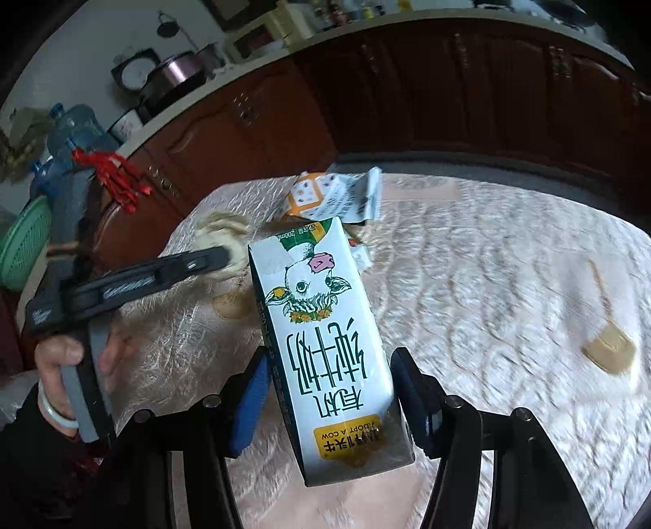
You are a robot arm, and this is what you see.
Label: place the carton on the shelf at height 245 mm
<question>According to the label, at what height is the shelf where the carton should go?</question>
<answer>245 mm</answer>
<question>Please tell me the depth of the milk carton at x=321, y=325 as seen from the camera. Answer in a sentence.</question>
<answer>That's 101mm.</answer>
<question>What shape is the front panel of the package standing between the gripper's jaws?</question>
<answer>Rectangular</answer>
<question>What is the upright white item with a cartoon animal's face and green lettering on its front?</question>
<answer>A milk carton</answer>
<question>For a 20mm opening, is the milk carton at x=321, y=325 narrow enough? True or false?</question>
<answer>False.</answer>
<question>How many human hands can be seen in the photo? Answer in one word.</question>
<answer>One</answer>
